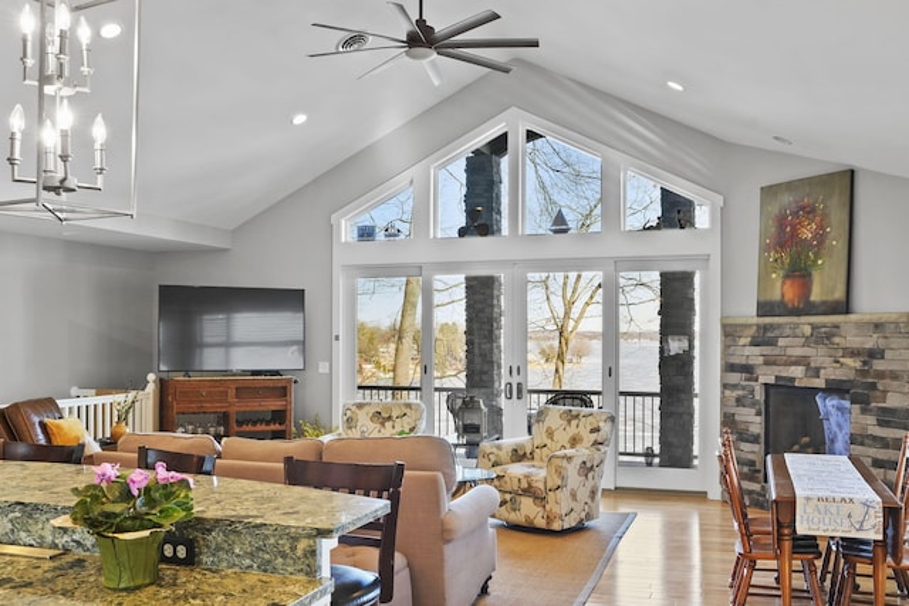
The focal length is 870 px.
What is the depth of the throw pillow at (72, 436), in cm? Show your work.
Edge pixels: (45, 427), (98, 445)
Physical size ≈ 37.4 cm
Size in pixels = √((98 - 45)² + (445 - 427)²) = 56 px
Depth = focal length · physical size / size in pixels = 870 · 37.4 / 56 = 581.0 cm
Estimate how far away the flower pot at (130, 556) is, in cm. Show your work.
Edge pixels: (95, 537), (163, 537)
Physical size ≈ 15.8 cm
Size in pixels = 163 - 95 = 68 px
Depth = focal length · physical size / size in pixels = 870 · 15.8 / 68 = 202.1 cm
